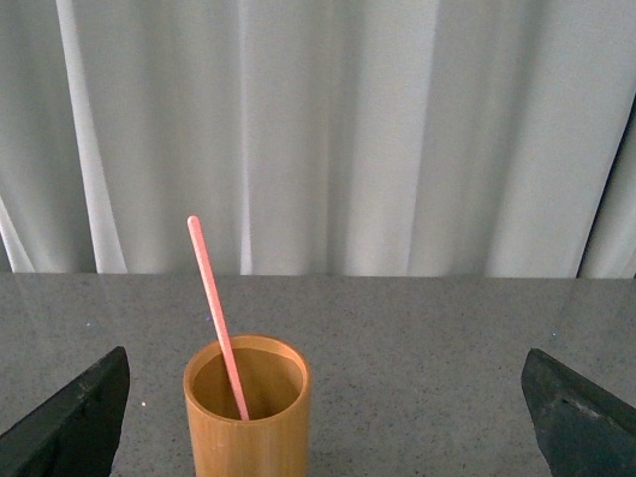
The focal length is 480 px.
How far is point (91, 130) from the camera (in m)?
0.545
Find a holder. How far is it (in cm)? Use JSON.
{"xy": [247, 457], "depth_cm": 28.9}
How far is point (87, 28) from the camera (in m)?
0.487
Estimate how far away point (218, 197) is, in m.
0.628
